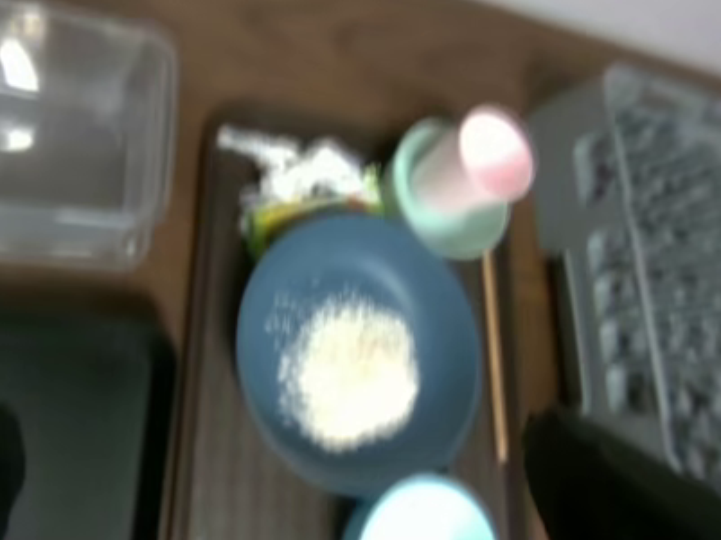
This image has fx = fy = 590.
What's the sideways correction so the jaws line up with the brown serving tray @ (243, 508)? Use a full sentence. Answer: The off-center distance of the brown serving tray @ (243, 508) from the gripper centerline is 2.1 cm to the left.
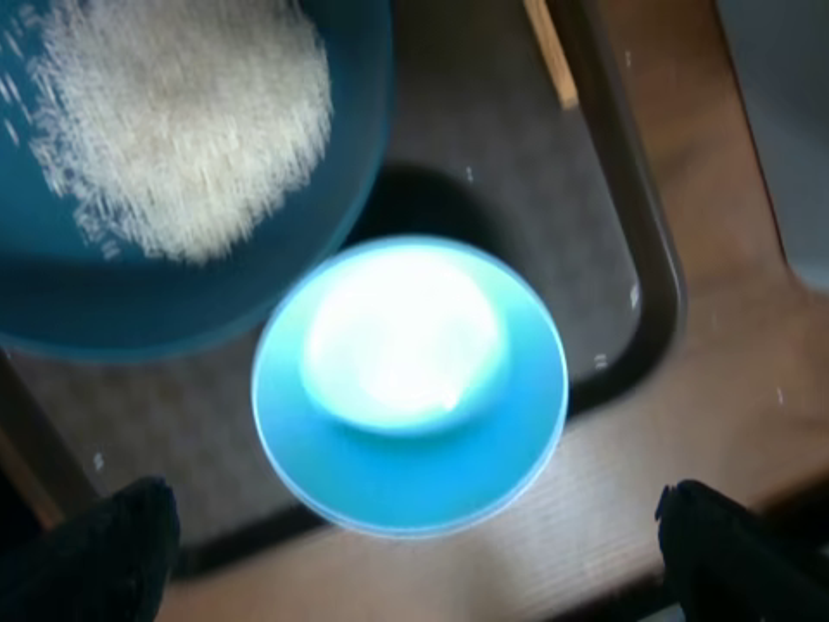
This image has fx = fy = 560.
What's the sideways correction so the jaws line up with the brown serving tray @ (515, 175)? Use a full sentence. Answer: The off-center distance of the brown serving tray @ (515, 175) from the gripper centerline is 4.2 cm to the right.
